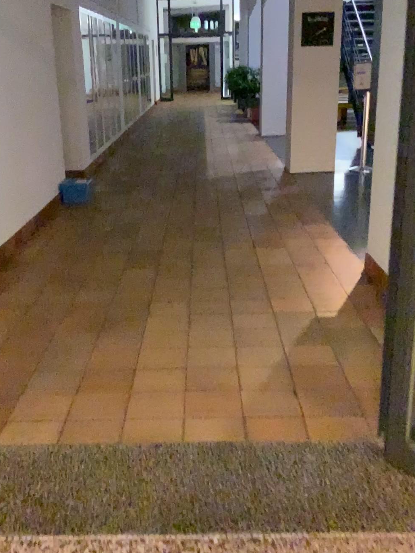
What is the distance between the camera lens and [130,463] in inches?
98.4

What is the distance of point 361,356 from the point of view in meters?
3.38

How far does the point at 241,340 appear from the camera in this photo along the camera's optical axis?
11.7 ft

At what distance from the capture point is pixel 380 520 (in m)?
2.20

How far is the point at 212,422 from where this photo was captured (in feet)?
9.10

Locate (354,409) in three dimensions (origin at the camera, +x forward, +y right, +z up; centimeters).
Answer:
(286, 62, -56)

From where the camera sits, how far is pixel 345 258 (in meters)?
4.92

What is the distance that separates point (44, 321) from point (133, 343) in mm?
642

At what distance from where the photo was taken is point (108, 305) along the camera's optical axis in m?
4.11

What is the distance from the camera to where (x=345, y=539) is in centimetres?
212

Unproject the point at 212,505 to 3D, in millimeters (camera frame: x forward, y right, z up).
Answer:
(2285, 17, -771)

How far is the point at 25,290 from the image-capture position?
4.42 m

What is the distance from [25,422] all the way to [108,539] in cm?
83

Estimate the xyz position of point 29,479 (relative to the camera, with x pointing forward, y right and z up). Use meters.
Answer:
(2.42, -0.64, -0.73)
